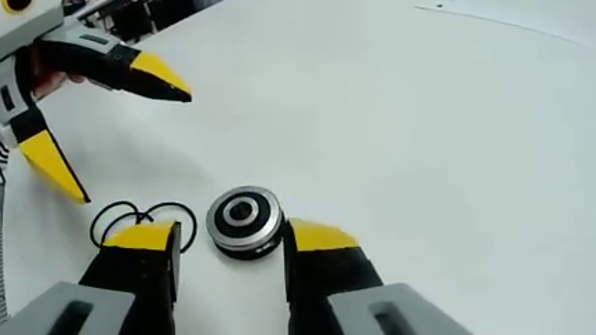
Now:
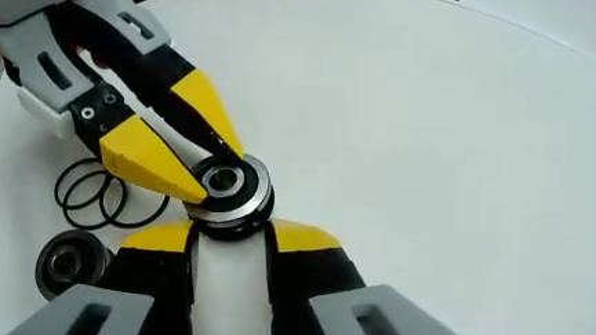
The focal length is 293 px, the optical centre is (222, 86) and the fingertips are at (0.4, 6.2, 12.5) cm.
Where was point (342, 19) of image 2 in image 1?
[332, 43]
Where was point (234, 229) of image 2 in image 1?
[252, 250]
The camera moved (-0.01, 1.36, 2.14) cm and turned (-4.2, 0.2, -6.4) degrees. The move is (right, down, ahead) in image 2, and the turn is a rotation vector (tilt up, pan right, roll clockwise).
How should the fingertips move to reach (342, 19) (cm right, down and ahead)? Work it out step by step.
In image 1: (332, 43)
Lens distortion: too large to triangulate
Depth by eye ≈ 30.2 cm
Right of the camera ≈ 13.4 cm
Down from the camera ≈ -7.4 cm
From the fingertips = (right, down, depth) - fingertips = (13.4, -7.4, 30.2) - (0.4, 6.2, 12.5) = (13.0, -13.6, 17.7) cm
Between the fingers? no
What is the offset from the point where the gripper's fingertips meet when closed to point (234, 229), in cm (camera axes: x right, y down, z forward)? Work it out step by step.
In image 1: (252, 250)
Lens distortion: too large to triangulate
Depth by eye ≈ 11.5 cm
Right of the camera ≈ 0.5 cm
Down from the camera ≈ 6.1 cm
From the fingertips = (right, down, depth) - fingertips = (0.5, 6.1, 11.5) - (0.4, 6.2, 12.5) = (0.1, -0.1, -1.0) cm
Between the fingers? yes
